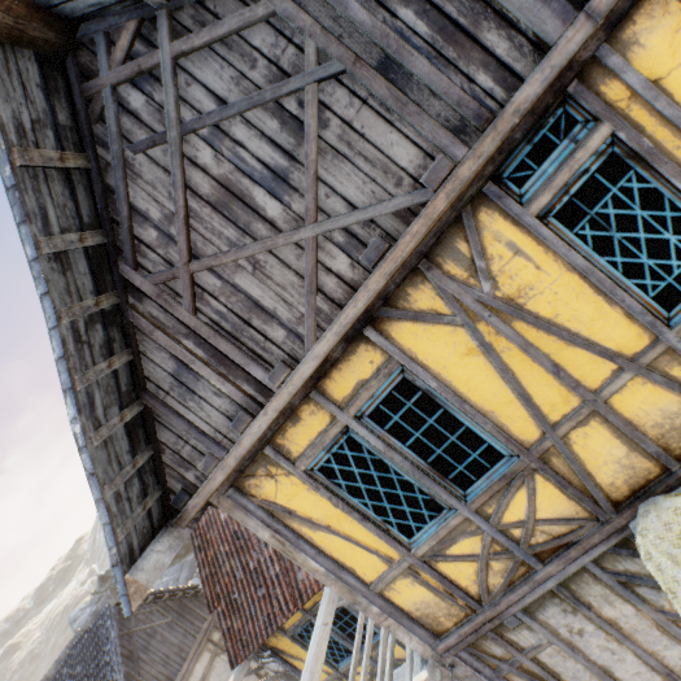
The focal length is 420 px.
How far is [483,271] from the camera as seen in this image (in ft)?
10.2

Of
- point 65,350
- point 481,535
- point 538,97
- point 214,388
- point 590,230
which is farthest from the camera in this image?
point 481,535

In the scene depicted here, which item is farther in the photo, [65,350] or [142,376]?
[142,376]

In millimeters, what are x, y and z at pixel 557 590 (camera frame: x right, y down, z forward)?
(2065, 2358, 4023)

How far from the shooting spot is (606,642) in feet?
13.7

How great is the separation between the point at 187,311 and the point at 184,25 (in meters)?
2.03

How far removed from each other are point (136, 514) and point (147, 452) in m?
0.52

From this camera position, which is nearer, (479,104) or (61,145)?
(479,104)

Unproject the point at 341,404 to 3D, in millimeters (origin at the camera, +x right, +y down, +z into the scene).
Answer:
(20, 556, 3781)

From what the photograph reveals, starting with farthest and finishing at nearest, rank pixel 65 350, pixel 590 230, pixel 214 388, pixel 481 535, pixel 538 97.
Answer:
pixel 481 535 → pixel 214 388 → pixel 65 350 → pixel 590 230 → pixel 538 97

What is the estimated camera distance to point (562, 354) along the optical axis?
127 inches

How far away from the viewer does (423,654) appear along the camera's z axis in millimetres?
4689

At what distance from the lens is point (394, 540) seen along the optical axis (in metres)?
4.17

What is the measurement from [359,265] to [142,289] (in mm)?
1810

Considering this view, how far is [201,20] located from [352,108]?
1161 millimetres

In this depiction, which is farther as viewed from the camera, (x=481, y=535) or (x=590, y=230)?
(x=481, y=535)

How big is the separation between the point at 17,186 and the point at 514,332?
3.55m

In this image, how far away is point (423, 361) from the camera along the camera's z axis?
3479 millimetres

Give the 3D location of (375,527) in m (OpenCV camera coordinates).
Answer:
(0.35, 1.79, 4.15)

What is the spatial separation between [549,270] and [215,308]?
8.59 feet

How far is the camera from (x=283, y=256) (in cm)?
314

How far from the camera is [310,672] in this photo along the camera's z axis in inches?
267

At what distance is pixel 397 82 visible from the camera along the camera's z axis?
256cm
